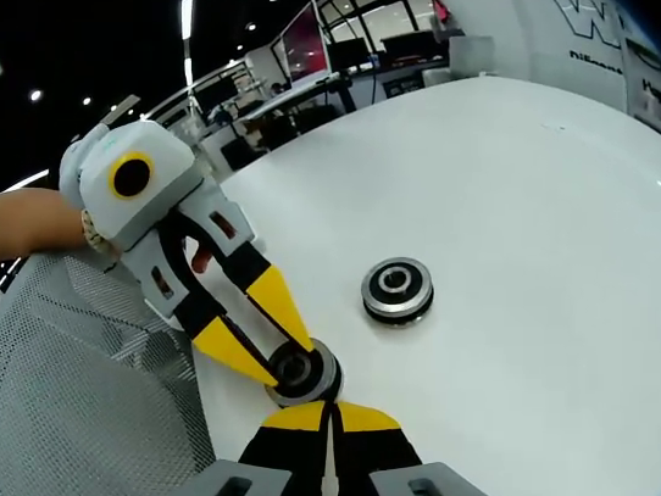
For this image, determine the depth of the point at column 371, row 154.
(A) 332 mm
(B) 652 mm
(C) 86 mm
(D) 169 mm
A
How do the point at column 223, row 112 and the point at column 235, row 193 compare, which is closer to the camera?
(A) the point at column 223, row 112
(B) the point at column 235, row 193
B
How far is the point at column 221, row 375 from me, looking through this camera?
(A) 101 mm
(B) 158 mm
B
